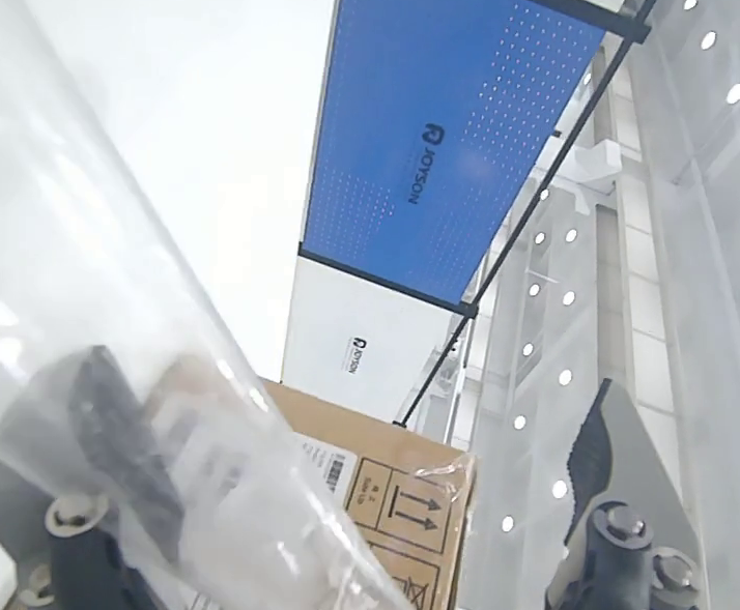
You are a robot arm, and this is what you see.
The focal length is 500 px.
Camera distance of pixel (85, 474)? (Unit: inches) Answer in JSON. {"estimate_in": 3.2}
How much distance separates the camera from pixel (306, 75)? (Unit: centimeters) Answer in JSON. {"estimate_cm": 31.3}
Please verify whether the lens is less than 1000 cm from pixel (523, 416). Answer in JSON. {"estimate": true}
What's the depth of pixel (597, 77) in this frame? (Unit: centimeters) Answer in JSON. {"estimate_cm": 189.2}
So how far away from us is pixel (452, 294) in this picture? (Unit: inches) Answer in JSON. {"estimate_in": 106.6}
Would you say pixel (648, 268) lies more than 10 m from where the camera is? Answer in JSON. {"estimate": false}
